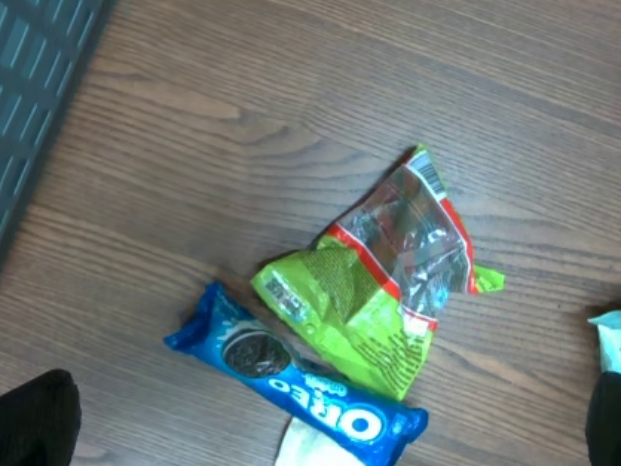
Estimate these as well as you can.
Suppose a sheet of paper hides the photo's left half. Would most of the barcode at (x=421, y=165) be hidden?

no

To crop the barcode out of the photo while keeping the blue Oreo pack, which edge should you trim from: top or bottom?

top

